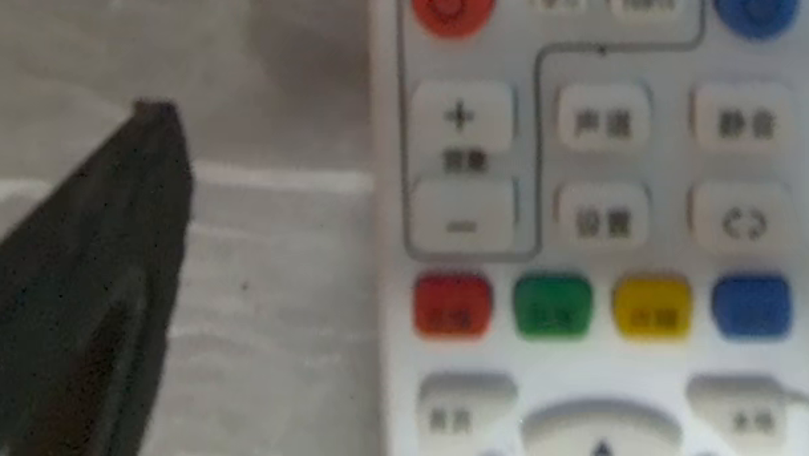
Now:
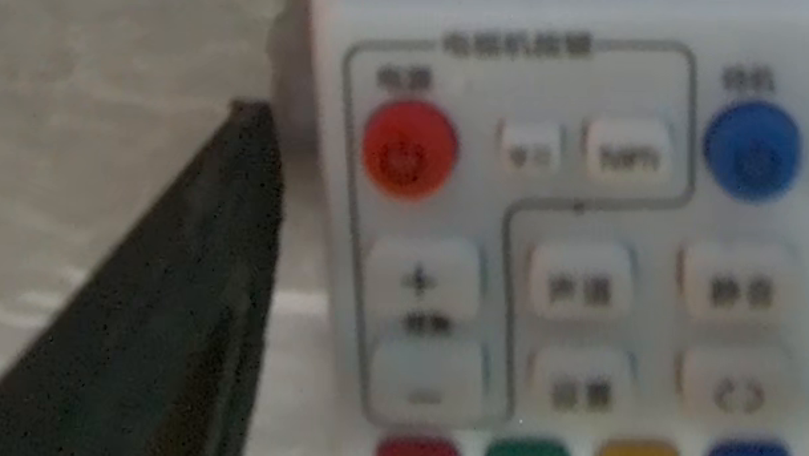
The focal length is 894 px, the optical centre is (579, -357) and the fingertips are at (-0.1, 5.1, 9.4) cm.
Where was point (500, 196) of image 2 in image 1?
[532, 37]
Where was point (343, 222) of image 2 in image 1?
[390, 65]
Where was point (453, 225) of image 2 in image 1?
[490, 65]
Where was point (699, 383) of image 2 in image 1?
[708, 212]
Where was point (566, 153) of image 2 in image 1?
out of view
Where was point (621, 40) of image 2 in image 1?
out of view
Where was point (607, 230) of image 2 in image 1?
[628, 70]
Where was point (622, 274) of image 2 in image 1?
[641, 109]
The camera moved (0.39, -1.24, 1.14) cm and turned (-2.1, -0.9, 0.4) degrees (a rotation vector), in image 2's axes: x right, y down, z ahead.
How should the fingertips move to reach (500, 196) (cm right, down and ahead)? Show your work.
Match in image 1: (532, 37)
Lens distortion: small
Corrected for the turn = (532, 37) rotated by (2.1, 0.9, -0.4) degrees = (549, -2)
Shift in y = -2 - 196 = -198 px
Pixels from centre = -2 - (-357) = 355 px
Depth = (focal length * move down - pixels from centre * move ahead) / shift = (894 * (-1.24) - 355 * 1.14) / (-198) = (-1108.56 - 404.7) / (-198) = -1513.26 / (-198) = 7.6 cm
Right of the camera: about -0.7 cm
Down from the camera: about 4.4 cm
Offset = (right, down, depth) - fingertips = (-0.7, 4.4, 7.6) - (-0.1, 5.1, 9.4) = (-0.6, -0.7, -1.8) cm
Between the fingers? maybe
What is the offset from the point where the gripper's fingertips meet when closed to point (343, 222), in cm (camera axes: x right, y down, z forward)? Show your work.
Match in image 1: (390, 65)
Lens distortion: small
Corrected for the turn = (390, 65) rotated by (2.1, 0.9, -0.4) degrees = (410, 26)
Shift in y = 26 - 222 = -196 px
Pixels from centre = 26 - (-357) = 383 px
Depth = (focal length * move down - pixels from centre * move ahead) / shift = (894 * (-1.24) - 383 * 1.14) / (-196) = (-1108.56 - 436.62) / (-196) = -1545.18 / (-196) = 7.9 cm
Right of the camera: about -2.1 cm
Down from the camera: about 4.8 cm
Offset = (right, down, depth) - fingertips = (-2.1, 4.8, 7.9) - (-0.1, 5.1, 9.4) = (-2.0, -0.3, -1.5) cm
Between the fingers? maybe
